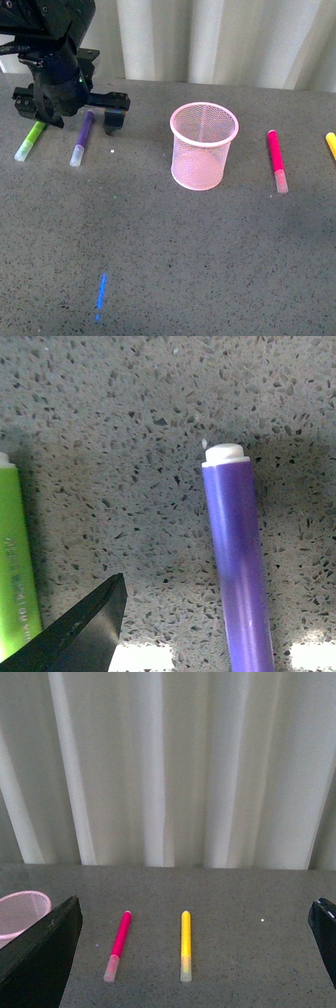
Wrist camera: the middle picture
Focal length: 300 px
How far does the purple pen near (240, 576) sit from the gripper fingertips? Report lengths in m. Leave out the unit.
0.006
How far is the lime-green marker near (6, 553) from where the fingertips are? Report lengths in m. Leave out the unit.
0.080
